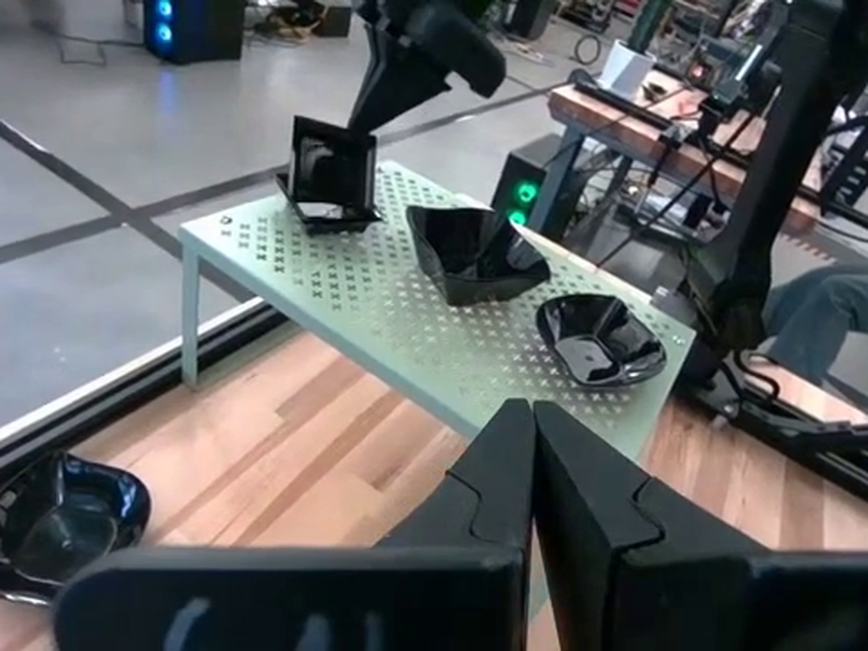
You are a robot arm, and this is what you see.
Does the width of the glossy black square dish at pixel x=603, y=344 exceed 5.2 cm? Answer yes or no.
yes
